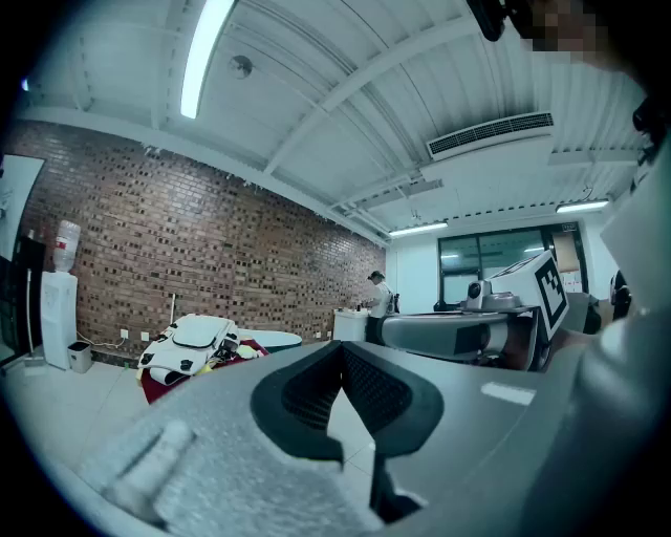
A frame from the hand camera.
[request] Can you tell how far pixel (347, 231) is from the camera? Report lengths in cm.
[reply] Roughly 322 cm from the viewpoint.
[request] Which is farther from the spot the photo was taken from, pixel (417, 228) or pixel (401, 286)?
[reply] pixel (401, 286)
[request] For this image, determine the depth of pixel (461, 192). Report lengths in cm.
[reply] The camera is 214 cm from pixel (461, 192).
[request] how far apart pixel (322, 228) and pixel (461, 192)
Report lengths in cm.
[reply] Approximately 251 cm.
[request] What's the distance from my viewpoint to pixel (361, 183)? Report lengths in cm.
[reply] Pixel (361, 183) sits about 241 cm away.
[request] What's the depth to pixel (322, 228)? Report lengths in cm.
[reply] Depth: 274 cm.
